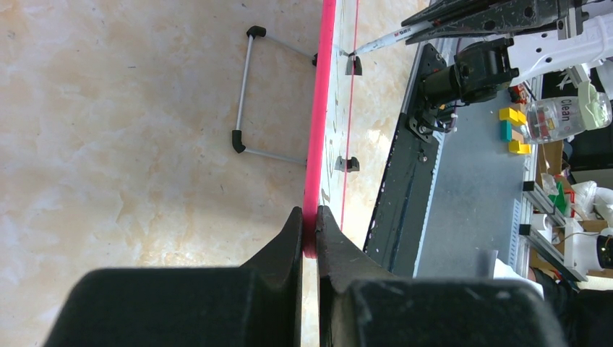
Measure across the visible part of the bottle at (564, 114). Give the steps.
Real size ≈ 10.6 cm
Endpoints: (559, 97), (571, 135)
Size in the image = √((571 - 559)² + (135 - 97)²) = 40 px
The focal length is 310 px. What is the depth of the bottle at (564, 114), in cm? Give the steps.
Depth = focal length · real size / size in the image = 310 · 10.6 / 40 = 82.2 cm
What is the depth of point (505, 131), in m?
0.790
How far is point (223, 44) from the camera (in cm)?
35.4
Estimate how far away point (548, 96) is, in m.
0.965
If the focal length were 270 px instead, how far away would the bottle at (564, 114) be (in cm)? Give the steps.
Depth = focal length · real size / size in the image = 270 · 10.6 / 40 = 71.5 cm
